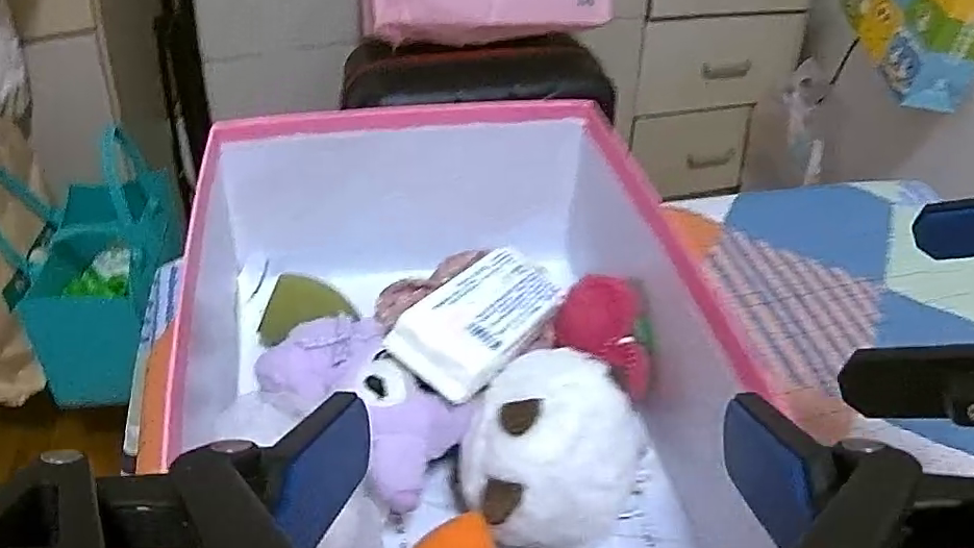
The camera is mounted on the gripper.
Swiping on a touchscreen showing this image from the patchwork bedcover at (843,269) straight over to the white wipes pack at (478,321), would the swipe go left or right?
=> left
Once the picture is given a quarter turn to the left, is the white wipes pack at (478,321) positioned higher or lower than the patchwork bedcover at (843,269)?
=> lower
